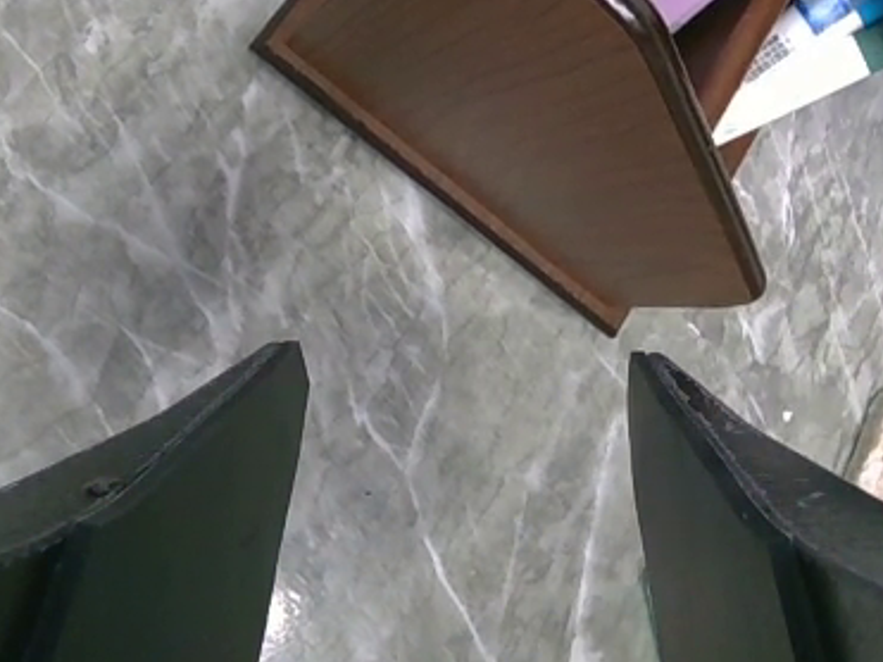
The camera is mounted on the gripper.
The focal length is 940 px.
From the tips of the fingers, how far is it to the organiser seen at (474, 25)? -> 81 mm.
